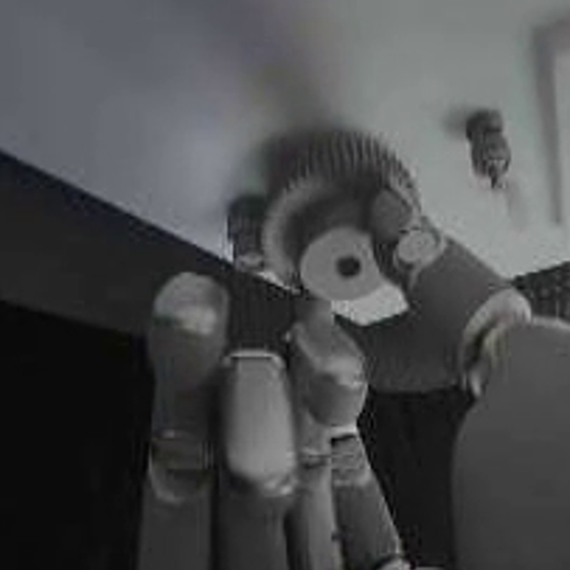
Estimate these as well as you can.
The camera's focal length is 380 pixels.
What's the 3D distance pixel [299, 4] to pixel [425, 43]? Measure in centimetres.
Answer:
~3.5 cm
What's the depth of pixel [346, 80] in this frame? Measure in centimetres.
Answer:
~10.8 cm
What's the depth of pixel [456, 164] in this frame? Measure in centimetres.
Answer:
~13.6 cm
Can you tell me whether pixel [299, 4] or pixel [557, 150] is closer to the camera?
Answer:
Pixel [299, 4]
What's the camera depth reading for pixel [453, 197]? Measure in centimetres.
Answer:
~15.4 cm
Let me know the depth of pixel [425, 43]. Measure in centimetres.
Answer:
~9.4 cm
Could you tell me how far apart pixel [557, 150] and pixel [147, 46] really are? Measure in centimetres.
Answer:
~13.8 cm
